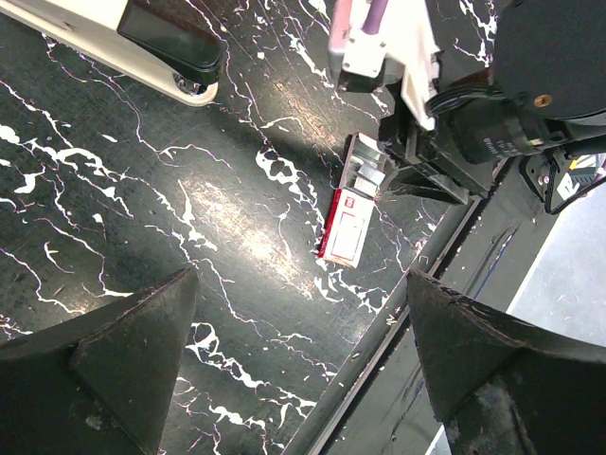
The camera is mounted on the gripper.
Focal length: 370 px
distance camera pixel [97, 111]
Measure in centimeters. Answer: ~26.7 cm
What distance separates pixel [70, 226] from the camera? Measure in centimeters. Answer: ~26.3 cm
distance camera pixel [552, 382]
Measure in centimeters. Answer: ~6.3 cm
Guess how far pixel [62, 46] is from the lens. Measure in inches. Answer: ~10.1 in
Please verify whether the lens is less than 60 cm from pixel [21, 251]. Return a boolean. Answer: true
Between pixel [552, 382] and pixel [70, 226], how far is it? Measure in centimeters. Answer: ~29.2 cm
